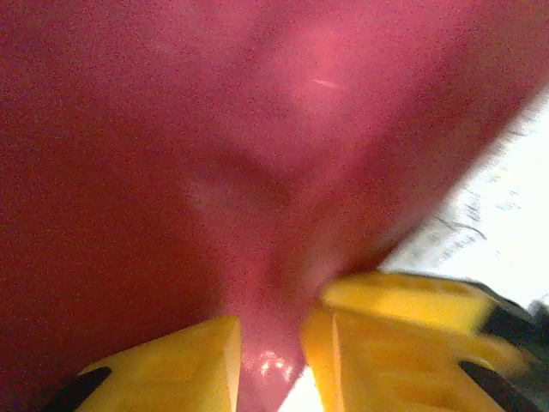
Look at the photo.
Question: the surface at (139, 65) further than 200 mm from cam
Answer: no

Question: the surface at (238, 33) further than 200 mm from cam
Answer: no

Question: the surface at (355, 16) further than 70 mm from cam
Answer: yes

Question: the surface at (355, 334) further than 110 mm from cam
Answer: no

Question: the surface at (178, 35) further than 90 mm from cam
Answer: no

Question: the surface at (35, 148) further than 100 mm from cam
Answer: no

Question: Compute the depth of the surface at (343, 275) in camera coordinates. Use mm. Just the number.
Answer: 146

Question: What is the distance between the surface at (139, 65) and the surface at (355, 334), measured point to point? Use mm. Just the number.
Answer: 74

